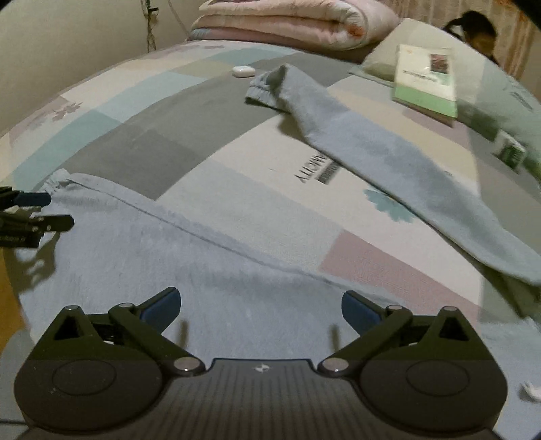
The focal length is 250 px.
What is the depth value of pixel (336, 251)? Roughly is fine. Tell me briefly. -> About 22 cm from the camera.
Which is nearer to us in this shot, pixel (214, 297) or pixel (363, 188)? Answer in a sentence. -> Pixel (214, 297) is closest.
What distance separates pixel (339, 51) from the camera? Roughly is fine. Tell me briefly. -> Approximately 68 cm.
What's the depth to pixel (117, 263)? Roughly is fine. Answer in a sentence. -> Pixel (117, 263) sits about 20 cm away.
What's the distance to pixel (167, 193) from the camera position? Roughly is fine. Tell me briefly. -> Around 25 cm.
What's the depth to pixel (432, 144)? Roughly is fine. Tell me briefly. -> Approximately 36 cm.
What is the direct line distance between pixel (336, 251) and pixel (363, 188)? Roughly is fine. Tell me briefly. -> About 10 cm, straight-line.
